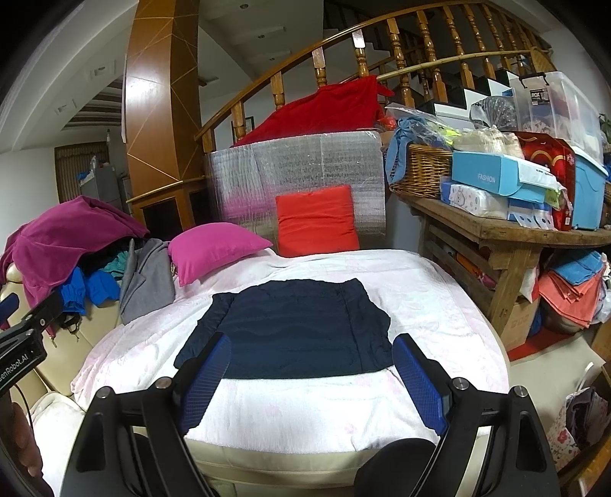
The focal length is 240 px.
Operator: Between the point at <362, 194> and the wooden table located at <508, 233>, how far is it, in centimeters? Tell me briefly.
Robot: It's about 86.7 centimetres.
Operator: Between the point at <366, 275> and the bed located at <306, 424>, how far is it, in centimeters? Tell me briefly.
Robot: It's about 57.6 centimetres.
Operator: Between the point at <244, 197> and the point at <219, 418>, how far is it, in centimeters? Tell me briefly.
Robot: It's about 117.7 centimetres.
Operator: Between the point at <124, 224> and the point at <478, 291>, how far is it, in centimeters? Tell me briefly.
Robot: It's about 159.1 centimetres.
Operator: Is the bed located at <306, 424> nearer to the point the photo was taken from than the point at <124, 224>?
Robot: yes
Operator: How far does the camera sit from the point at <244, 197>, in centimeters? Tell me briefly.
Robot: Depth: 129.2 centimetres.
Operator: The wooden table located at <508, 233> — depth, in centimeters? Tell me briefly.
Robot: The wooden table located at <508, 233> sits about 46.8 centimetres away.
